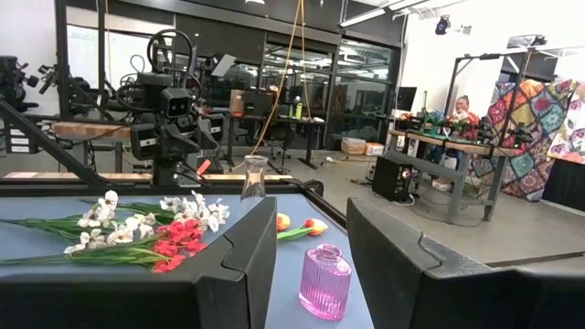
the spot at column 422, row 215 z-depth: 314 centimeters
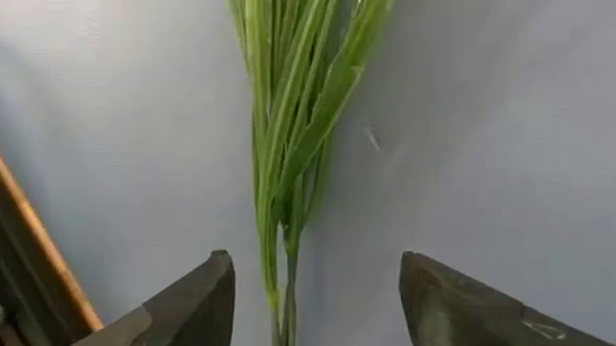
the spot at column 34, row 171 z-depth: 17 centimeters
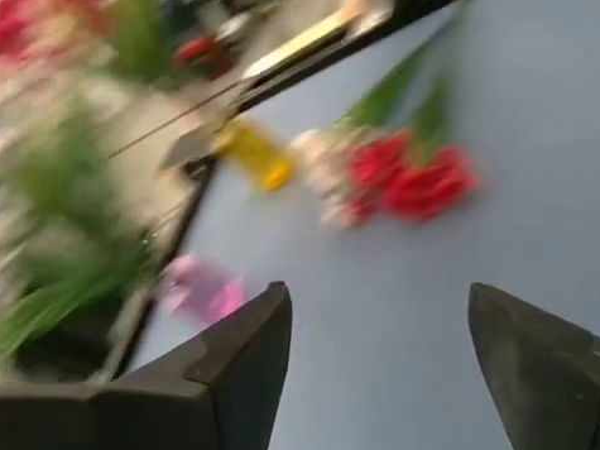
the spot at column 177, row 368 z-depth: 6 centimeters
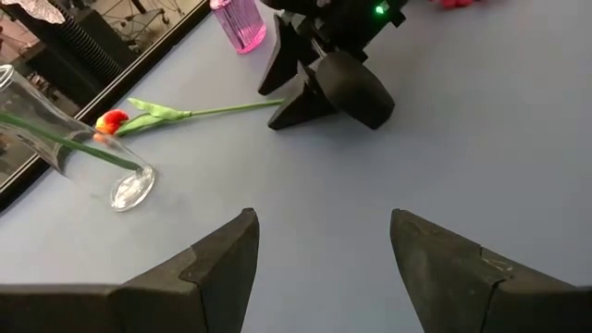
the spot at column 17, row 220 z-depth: 36 centimeters
